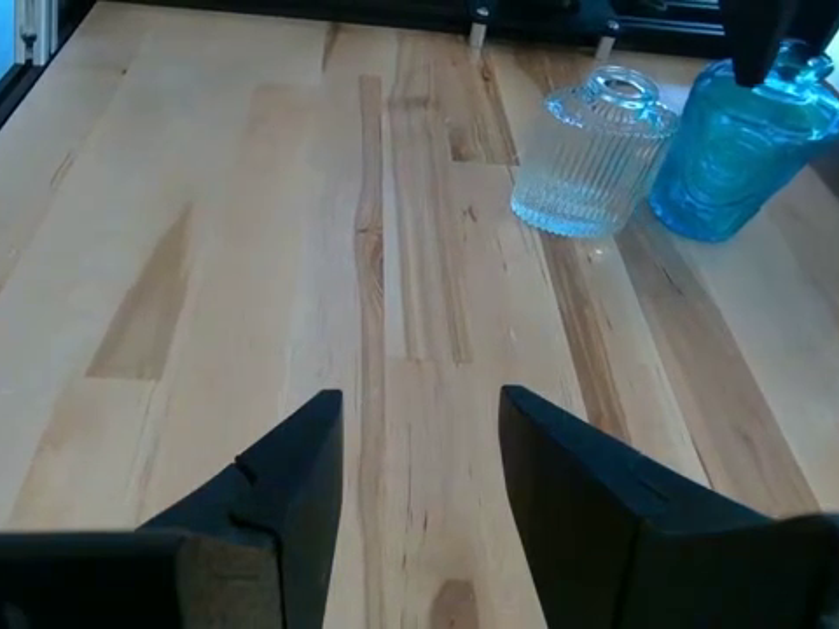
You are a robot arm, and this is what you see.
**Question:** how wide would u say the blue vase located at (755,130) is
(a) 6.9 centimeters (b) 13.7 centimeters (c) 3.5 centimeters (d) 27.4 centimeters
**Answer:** (a) 6.9 centimeters

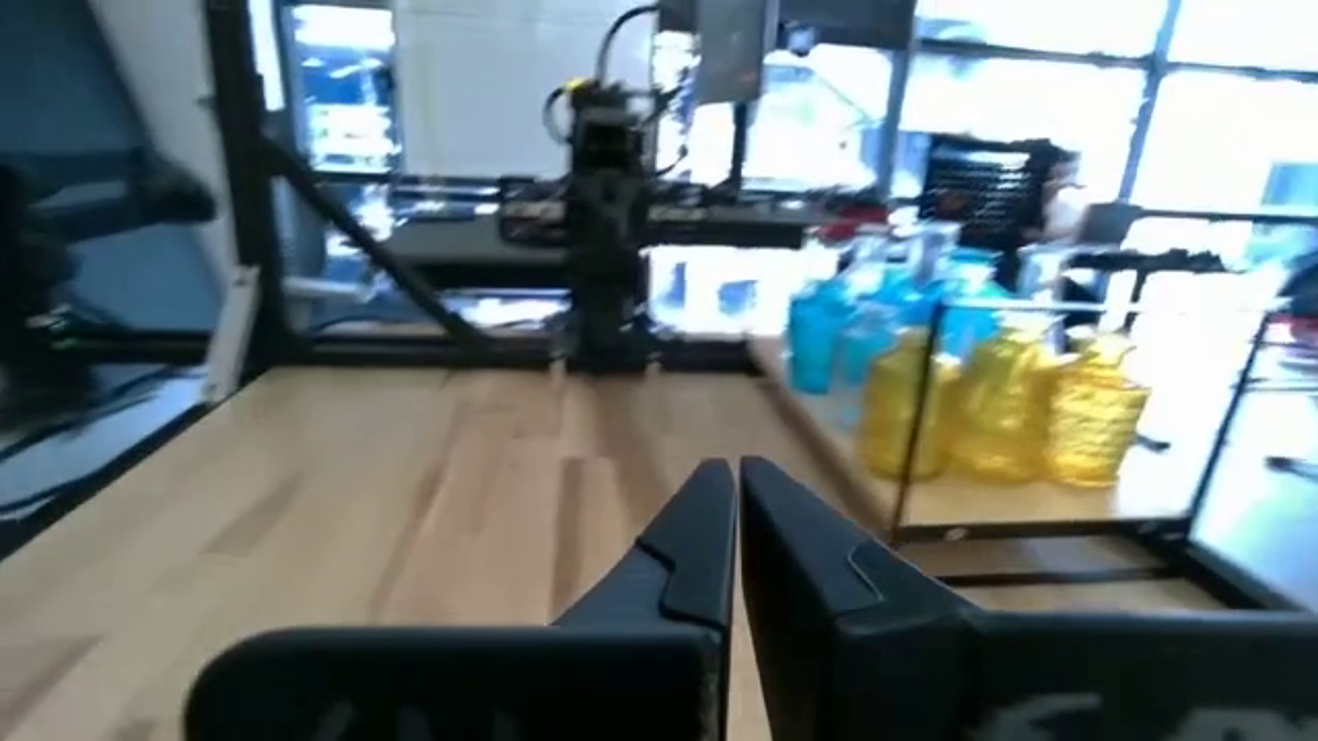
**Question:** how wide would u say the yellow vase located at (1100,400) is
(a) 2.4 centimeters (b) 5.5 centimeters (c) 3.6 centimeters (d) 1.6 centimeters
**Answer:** (b) 5.5 centimeters

